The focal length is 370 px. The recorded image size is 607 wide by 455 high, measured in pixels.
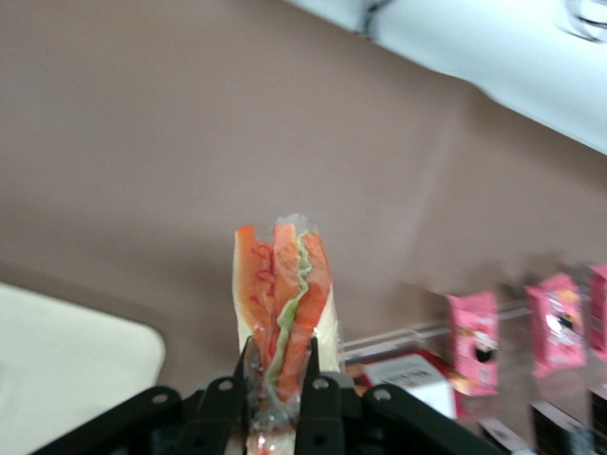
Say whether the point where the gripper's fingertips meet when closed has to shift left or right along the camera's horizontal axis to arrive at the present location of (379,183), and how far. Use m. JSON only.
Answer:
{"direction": "right", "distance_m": 0.106}

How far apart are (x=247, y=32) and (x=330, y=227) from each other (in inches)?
10.68

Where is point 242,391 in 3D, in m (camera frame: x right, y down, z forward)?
(-0.020, 0.049, 0.110)

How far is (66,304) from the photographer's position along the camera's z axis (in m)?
0.430

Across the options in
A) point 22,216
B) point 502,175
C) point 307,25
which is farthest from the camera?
point 502,175

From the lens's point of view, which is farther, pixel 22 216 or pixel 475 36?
pixel 475 36

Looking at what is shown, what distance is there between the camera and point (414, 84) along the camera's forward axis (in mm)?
495

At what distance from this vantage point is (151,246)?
447mm

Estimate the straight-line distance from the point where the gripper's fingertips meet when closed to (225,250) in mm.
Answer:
319

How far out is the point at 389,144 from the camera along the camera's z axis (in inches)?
19.27

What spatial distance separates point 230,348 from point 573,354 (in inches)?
16.80

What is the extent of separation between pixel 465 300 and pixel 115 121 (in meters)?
0.481

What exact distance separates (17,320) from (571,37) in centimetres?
80.3

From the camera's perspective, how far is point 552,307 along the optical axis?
446 millimetres

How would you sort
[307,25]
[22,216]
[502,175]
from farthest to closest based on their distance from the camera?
[502,175] → [307,25] → [22,216]

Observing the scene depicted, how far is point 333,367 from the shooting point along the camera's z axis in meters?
0.147

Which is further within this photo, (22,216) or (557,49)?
(557,49)

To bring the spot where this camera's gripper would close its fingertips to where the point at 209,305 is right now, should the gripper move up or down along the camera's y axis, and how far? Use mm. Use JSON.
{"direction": "down", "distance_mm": 44}

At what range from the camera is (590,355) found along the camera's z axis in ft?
1.731

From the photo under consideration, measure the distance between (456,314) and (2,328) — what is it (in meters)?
0.532

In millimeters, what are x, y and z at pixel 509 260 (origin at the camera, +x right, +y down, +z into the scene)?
(285, 45, 512)

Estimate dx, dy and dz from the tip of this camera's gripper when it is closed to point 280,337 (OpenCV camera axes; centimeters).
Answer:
(-0.1, -0.9, -0.7)

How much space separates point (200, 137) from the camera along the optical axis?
45.6cm

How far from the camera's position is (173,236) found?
17.74 inches

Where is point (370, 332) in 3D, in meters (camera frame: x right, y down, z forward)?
(0.083, 0.138, 0.483)

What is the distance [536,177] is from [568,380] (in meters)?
0.297

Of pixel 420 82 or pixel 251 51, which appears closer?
pixel 251 51
